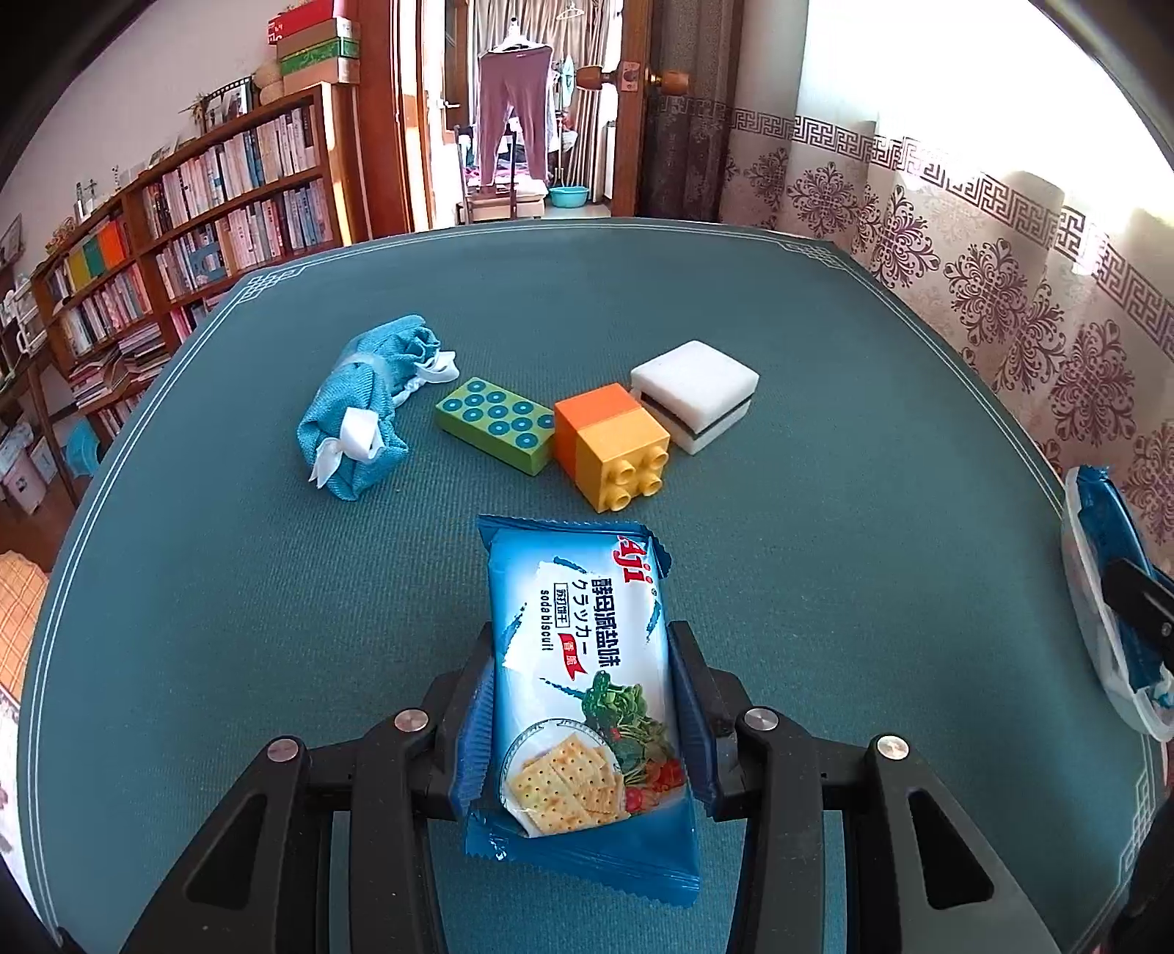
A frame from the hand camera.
I'm about to grab the orange toy brick near (609, 445). How wide is it in cm? Tell me briefly.
4.2 centimeters wide.
Between the orange toy brick near (609, 445) and the blue cloth near (405, 343), what's the distance in cm? Tell me briefly.
About 12.5 centimeters.
From the camera's point of view, is the orange toy brick near (609, 445) or the blue cloth near (405, 343) farther away? Tell me briefly.
the blue cloth
